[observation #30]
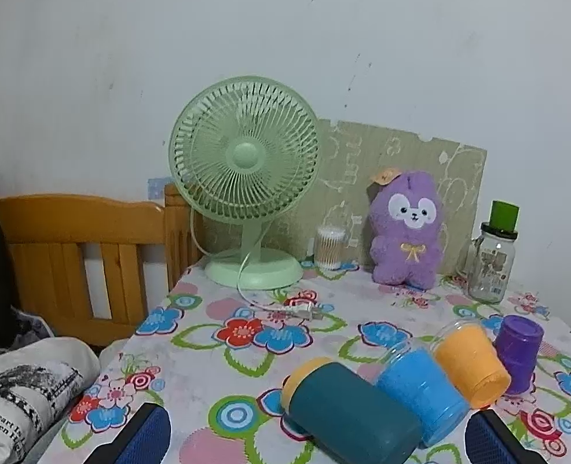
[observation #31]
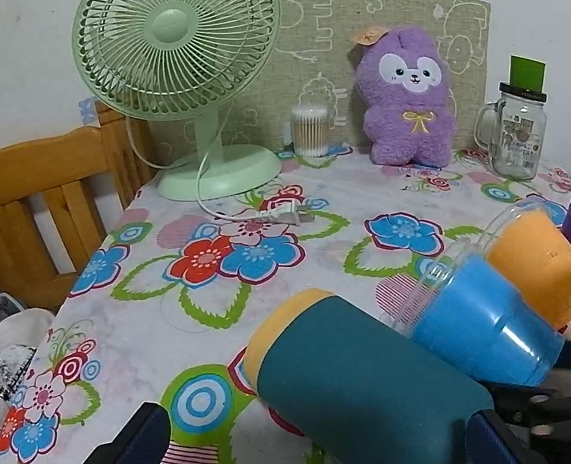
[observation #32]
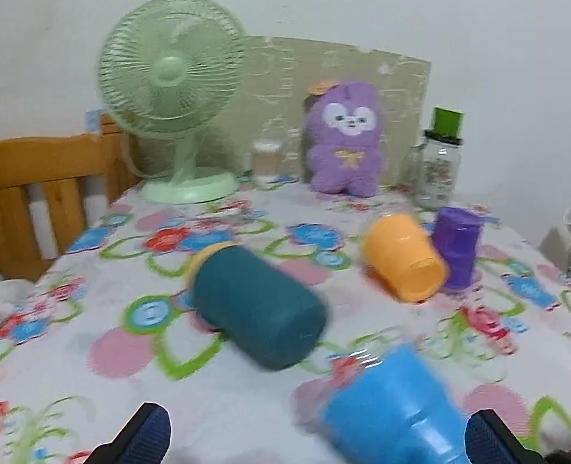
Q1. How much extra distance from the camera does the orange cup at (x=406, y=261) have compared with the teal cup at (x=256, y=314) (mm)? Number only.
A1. 83

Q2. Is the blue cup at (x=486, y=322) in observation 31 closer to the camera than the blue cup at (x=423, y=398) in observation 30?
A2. yes

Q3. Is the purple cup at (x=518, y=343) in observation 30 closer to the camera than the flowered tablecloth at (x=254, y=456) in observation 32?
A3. no

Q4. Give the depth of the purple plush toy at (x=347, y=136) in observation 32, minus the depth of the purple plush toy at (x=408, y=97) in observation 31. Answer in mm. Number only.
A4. 154

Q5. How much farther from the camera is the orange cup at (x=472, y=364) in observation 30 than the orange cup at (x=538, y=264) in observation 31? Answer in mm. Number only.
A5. 107

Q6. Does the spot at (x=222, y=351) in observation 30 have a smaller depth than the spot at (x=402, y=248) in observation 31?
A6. no

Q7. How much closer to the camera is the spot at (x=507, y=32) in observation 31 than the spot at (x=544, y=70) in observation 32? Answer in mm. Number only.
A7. 159

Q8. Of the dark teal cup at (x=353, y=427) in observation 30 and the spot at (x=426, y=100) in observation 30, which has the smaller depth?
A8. dark teal cup at (x=353, y=427) in observation 30

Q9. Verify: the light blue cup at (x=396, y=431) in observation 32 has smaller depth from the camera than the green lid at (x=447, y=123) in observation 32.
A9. yes

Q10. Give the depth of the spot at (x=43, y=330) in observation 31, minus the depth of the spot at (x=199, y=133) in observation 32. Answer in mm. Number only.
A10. -236

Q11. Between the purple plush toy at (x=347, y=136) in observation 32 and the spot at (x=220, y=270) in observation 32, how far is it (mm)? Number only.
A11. 417

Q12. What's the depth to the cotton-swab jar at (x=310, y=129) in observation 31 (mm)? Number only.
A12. 518

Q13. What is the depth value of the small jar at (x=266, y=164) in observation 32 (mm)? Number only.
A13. 667

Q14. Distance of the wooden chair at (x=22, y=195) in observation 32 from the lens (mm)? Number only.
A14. 655

